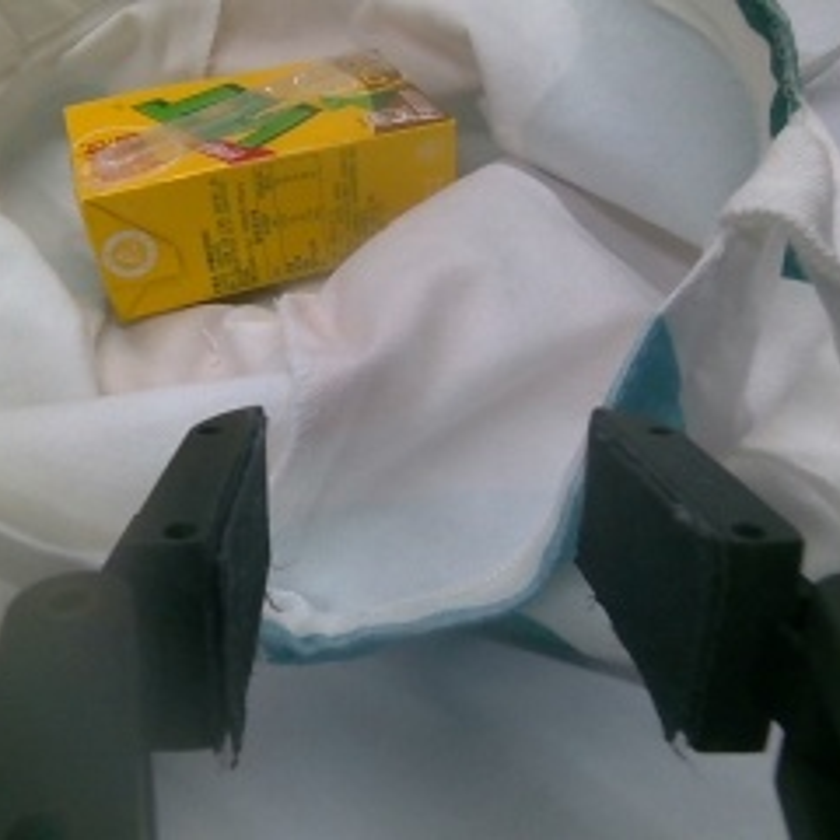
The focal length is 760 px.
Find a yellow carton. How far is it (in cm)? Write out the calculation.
Position in the image: (243, 173)
Edges: (86, 215), (452, 138)
Size in pixels = √((452 − 86)² + (215 − 138)²) = 374 px
Actual size ≈ 10.5 cm
Distance from the camera = focal length × actual size / size in pixels = 760 × 10.5 / 374 = 21.3 cm
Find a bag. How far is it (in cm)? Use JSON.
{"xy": [656, 267], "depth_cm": 20.1}
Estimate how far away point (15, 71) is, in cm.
26.2
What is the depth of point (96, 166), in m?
0.209
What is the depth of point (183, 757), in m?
0.155
